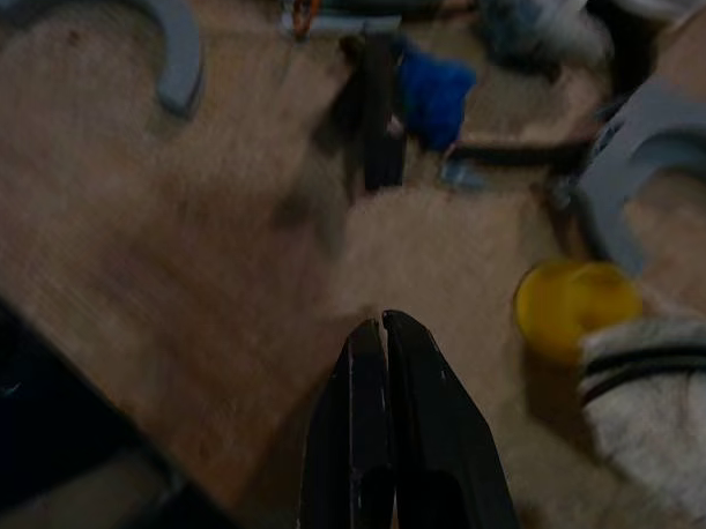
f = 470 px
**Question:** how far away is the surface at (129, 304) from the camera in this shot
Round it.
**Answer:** 0.12 meters from the camera.

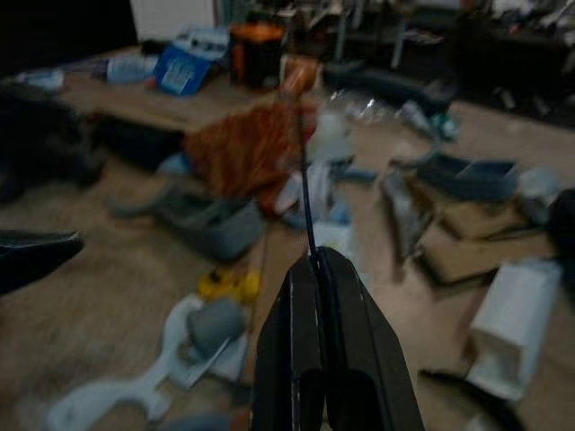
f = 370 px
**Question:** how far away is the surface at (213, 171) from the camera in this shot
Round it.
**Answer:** 0.32 meters from the camera.

